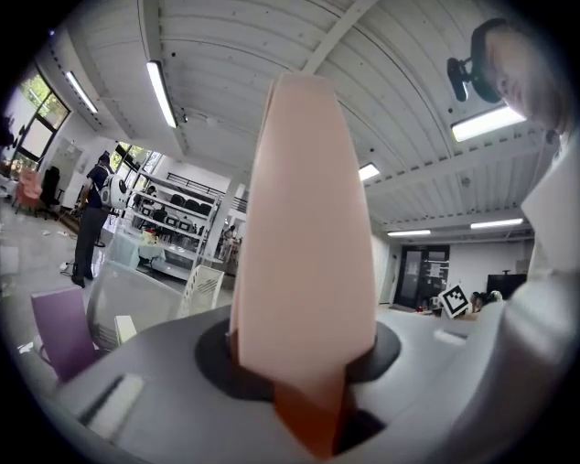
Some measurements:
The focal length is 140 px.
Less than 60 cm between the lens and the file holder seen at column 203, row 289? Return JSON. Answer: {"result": true}
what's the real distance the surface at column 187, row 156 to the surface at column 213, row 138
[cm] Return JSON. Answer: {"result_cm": 116.8}
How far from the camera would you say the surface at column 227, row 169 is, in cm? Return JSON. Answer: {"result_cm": 314.2}
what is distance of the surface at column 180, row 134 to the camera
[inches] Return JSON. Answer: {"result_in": 82.8}
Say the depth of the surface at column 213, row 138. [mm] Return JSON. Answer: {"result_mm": 2238}
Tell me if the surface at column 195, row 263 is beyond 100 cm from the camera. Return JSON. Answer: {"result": true}
